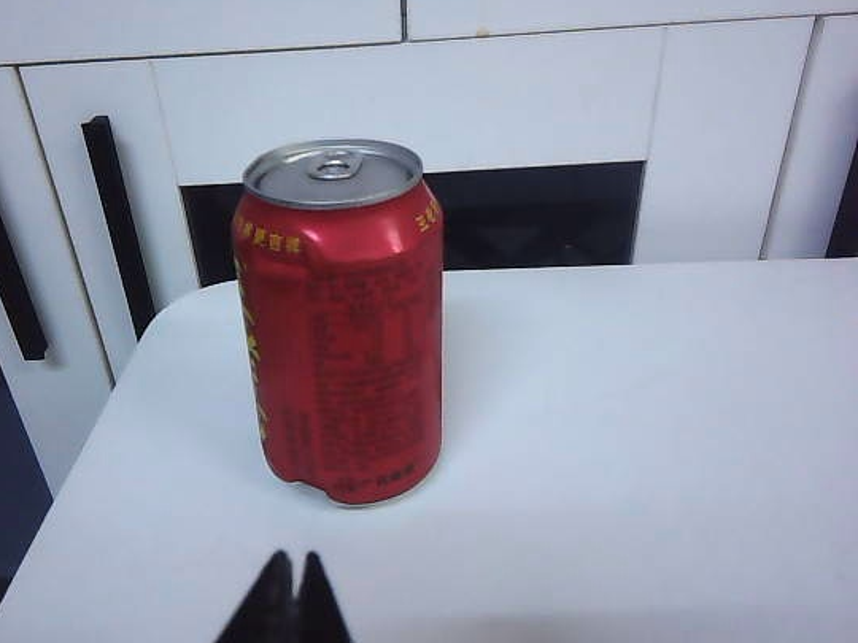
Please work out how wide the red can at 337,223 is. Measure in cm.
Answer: 6.0 cm
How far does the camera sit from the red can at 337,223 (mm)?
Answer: 191 mm
